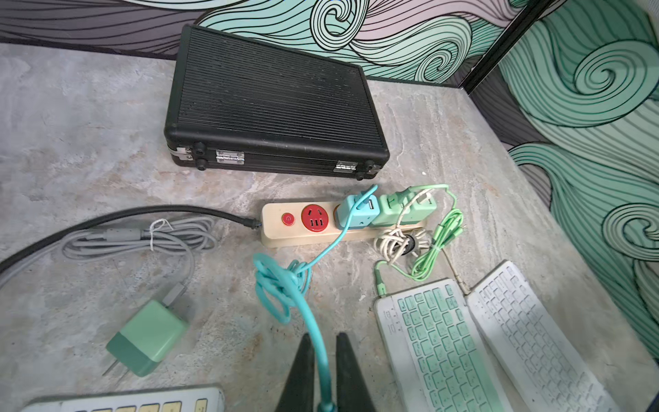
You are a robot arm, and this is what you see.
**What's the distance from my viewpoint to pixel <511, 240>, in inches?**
17.6 inches

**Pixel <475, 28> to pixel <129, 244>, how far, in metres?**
0.798 metres

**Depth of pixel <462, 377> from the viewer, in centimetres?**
29.4 centimetres

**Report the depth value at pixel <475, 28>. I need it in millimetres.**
566 millimetres

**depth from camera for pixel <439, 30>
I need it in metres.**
0.542 metres

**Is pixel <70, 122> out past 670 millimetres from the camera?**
No

